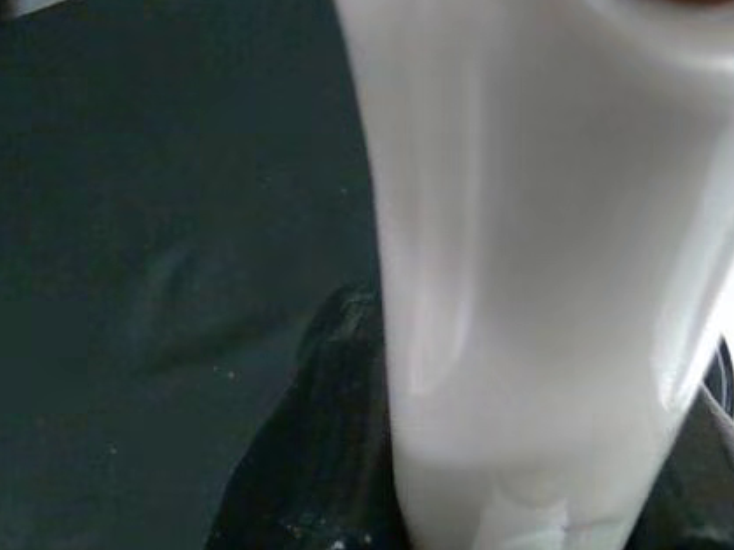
the spot at <458, 116> camera distance - 0.055 m.
the spot at <233, 349> distance to camera - 0.346 m.
spatial distance the spot at <97, 484> to the spot at <650, 28> - 0.355 m.
measured distance the spot at <561, 90> to the spot at <458, 116> - 0.008 m.
